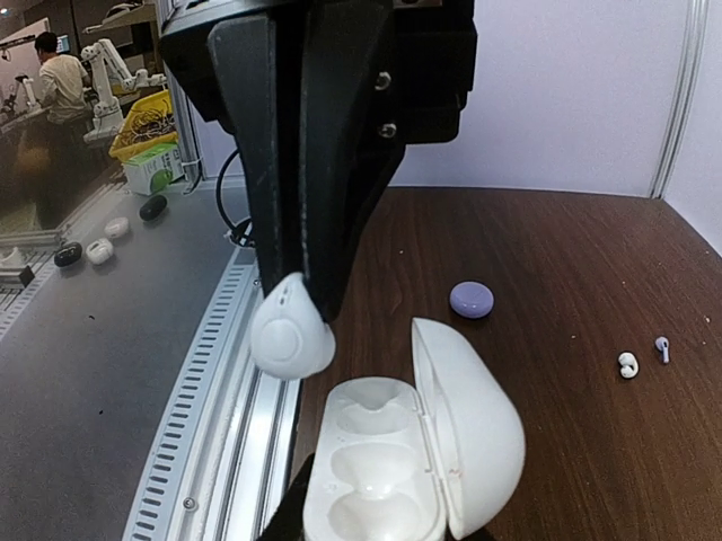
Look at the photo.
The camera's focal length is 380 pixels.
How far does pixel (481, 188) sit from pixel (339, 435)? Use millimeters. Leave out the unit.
649
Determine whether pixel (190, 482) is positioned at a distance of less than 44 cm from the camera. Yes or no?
Yes
